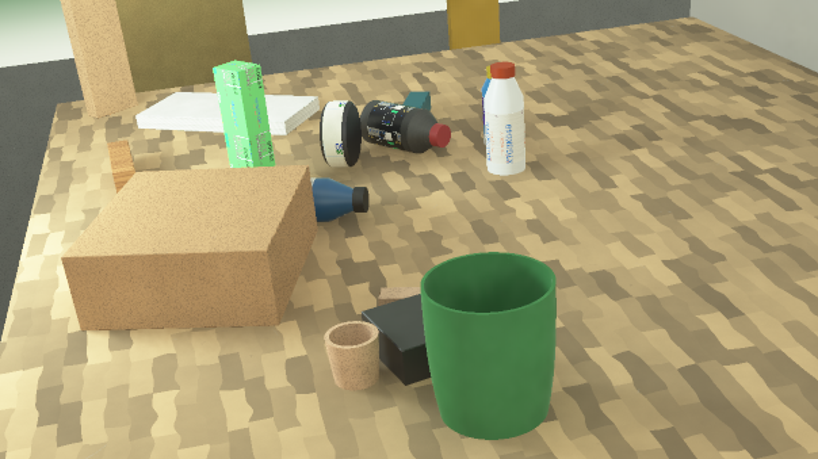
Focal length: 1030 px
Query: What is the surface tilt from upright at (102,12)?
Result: 0 deg
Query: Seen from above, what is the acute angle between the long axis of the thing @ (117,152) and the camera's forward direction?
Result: 15 deg
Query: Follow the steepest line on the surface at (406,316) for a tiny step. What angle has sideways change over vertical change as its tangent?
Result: 90 deg
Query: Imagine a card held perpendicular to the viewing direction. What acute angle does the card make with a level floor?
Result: 66 deg
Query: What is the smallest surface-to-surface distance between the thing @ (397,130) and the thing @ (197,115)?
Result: 13.8 centimetres
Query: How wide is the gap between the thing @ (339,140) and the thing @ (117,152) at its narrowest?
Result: 23.7 centimetres
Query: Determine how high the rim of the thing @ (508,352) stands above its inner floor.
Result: 11.3 centimetres
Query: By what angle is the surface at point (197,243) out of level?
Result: 0 deg
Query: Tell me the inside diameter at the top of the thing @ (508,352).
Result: 9.9 centimetres
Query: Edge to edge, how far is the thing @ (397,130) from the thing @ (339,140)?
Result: 1.5 centimetres
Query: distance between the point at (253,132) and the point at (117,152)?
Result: 24.5 centimetres
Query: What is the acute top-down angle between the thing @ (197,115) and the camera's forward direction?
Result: 68 deg
